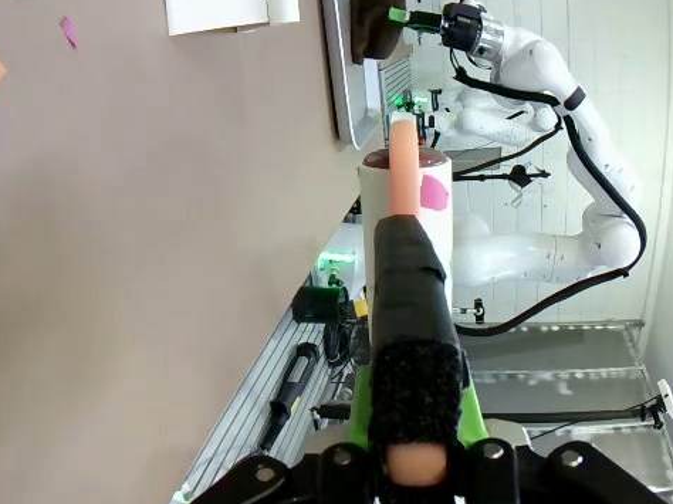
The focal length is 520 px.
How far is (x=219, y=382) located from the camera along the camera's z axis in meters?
0.466

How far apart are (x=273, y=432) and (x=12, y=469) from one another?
2.329ft

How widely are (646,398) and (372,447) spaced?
4047mm

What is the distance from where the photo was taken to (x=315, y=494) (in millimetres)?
100

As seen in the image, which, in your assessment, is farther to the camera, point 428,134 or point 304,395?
point 428,134

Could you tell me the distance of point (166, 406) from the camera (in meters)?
0.383

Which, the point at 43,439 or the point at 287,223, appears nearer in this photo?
the point at 43,439

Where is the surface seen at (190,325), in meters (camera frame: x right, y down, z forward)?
(-0.123, 0.063, 0.422)

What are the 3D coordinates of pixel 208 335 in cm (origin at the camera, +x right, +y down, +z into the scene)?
(-11.6, 7.5, 45.1)

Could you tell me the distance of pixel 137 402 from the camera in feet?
1.136

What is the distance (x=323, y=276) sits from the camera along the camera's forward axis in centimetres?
114.1

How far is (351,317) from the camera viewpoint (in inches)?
49.65

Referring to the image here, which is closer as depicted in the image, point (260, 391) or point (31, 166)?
point (31, 166)

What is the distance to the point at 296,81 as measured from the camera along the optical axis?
0.655 metres

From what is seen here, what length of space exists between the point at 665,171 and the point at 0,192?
412.1 centimetres

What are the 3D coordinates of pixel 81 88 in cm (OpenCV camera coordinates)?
(-16.1, -10.0, 28.5)

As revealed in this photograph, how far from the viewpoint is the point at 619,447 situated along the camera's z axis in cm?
304.2

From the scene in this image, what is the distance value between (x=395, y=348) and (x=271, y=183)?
487 millimetres

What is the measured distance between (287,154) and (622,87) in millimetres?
3515

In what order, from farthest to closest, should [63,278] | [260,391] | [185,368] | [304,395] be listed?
[304,395], [260,391], [185,368], [63,278]

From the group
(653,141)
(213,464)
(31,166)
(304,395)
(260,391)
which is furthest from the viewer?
(653,141)

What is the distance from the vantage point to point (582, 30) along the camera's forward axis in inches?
124.28

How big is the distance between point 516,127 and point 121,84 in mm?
2094
